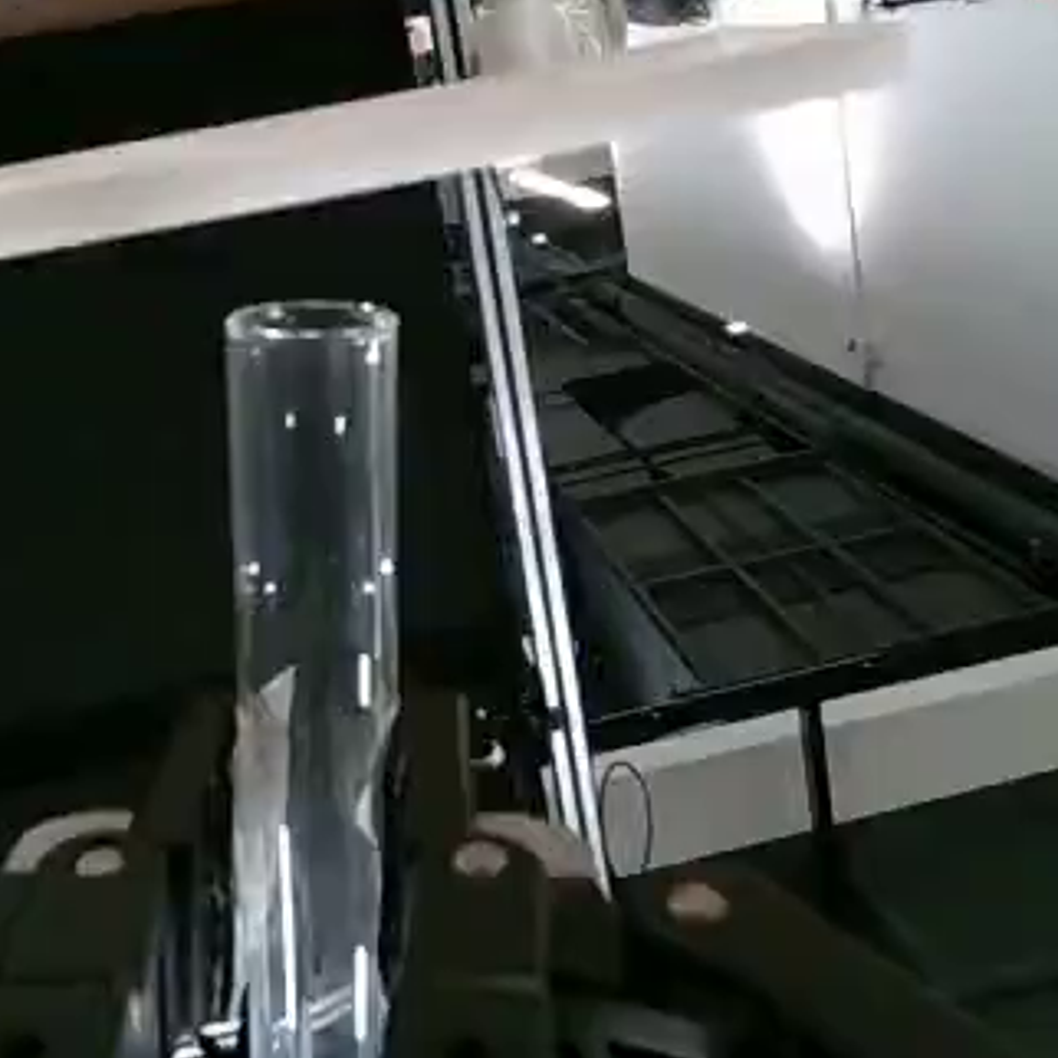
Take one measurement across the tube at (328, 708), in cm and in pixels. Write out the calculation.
Real size ≈ 1.8 cm
Opposite edges: (238, 708), (395, 708)
Size in pixels = 395 − 238 = 157 px
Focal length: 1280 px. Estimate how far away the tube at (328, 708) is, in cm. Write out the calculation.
Distance from the camera = focal length × real size ÷ size in pixels = 1280 × 1.8 ÷ 157 = 14.7 cm
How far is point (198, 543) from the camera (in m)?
1.401
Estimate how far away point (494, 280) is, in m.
1.379
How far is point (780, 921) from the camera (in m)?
0.099
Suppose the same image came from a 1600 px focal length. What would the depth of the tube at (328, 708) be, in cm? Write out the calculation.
Distance from the camera = focal length × real size ÷ size in pixels = 1600 × 1.8 ÷ 157 = 18.3 cm
